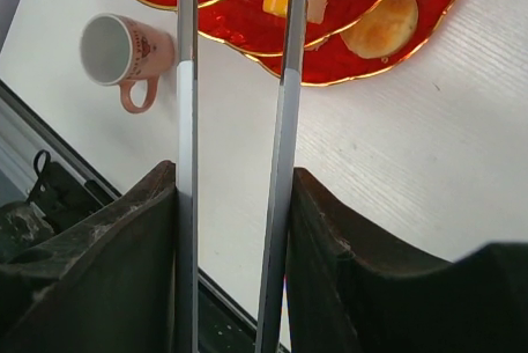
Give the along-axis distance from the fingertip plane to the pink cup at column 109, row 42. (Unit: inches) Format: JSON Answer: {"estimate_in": 10.8}
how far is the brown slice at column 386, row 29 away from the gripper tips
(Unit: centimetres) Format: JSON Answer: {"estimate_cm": 25.0}
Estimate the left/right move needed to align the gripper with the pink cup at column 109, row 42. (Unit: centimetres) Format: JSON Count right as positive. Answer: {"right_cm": -13.4}
